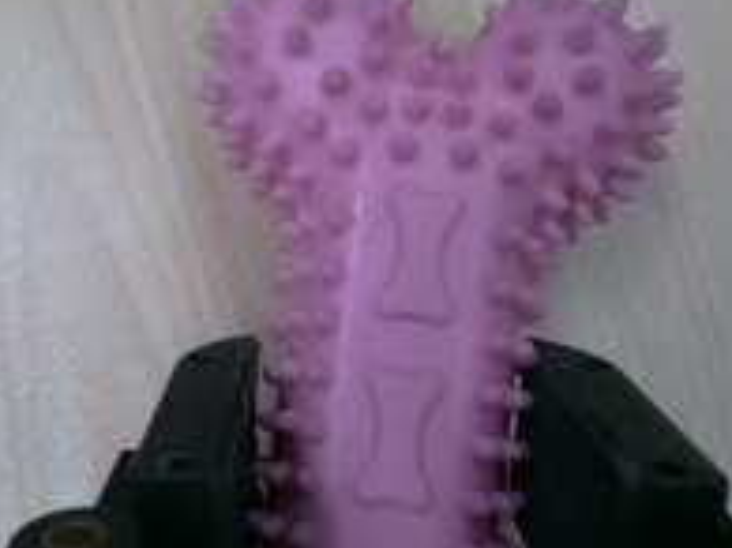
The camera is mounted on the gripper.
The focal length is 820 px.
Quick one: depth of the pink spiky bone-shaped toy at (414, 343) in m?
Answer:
0.078 metres
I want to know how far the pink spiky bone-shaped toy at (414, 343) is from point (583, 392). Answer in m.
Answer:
0.018 metres
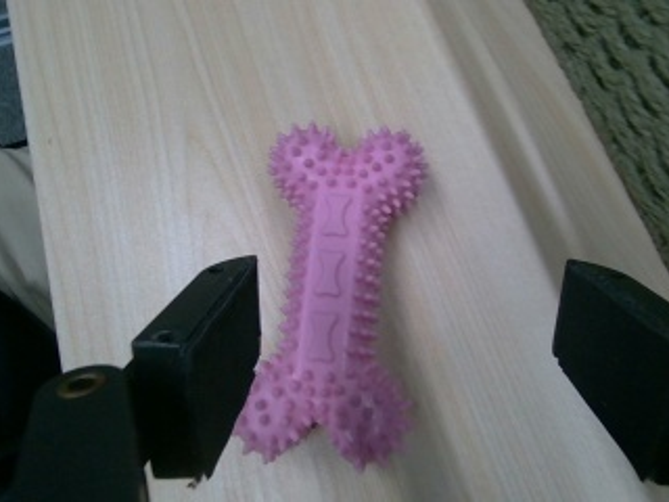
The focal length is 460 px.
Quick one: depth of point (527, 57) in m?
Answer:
0.198 metres
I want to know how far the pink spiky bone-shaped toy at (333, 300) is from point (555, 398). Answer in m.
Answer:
0.088 metres
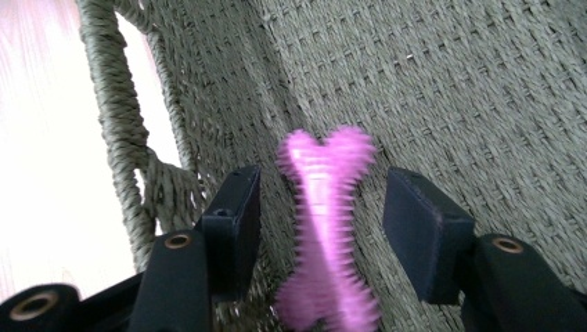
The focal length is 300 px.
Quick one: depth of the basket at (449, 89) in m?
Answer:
0.191 metres
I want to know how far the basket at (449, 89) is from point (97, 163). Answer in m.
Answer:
0.271 metres
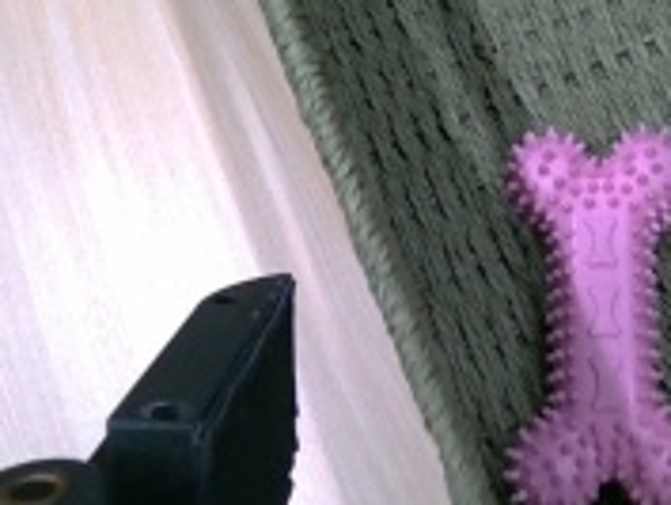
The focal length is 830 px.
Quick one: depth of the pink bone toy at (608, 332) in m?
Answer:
0.223 metres
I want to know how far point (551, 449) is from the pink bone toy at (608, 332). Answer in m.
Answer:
0.036 metres
